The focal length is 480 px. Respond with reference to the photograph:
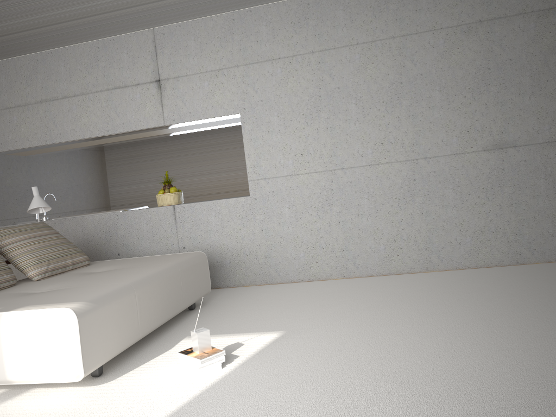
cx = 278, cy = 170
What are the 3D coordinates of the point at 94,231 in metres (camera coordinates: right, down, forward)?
(-2.25, 0.75, 5.89)

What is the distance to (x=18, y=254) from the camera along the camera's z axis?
14.0 feet

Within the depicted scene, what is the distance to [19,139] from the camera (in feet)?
20.1

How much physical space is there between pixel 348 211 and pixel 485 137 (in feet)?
5.25

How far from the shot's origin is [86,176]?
9.70 m

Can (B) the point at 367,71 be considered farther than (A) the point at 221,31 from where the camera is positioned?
No

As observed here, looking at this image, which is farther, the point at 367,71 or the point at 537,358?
the point at 367,71

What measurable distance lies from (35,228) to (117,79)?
208 centimetres

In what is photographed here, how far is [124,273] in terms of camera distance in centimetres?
398

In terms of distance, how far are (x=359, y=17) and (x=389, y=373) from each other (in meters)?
3.80

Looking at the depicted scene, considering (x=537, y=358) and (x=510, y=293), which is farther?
(x=510, y=293)

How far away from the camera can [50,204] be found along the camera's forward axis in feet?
28.1

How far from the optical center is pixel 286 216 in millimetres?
5365

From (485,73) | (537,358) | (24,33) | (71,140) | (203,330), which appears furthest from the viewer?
(71,140)

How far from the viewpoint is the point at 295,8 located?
5.35 m

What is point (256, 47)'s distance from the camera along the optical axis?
5453 mm

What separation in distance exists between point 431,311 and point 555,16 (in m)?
3.26

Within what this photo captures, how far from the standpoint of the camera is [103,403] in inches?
106

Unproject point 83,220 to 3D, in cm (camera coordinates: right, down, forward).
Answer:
(-240, 62, 593)

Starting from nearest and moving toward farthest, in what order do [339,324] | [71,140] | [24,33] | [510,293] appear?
[339,324]
[510,293]
[24,33]
[71,140]

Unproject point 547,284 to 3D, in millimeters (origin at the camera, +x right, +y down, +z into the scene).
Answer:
(2227, 949, 3973)

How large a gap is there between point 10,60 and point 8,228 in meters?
2.77

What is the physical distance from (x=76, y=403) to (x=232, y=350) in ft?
3.33
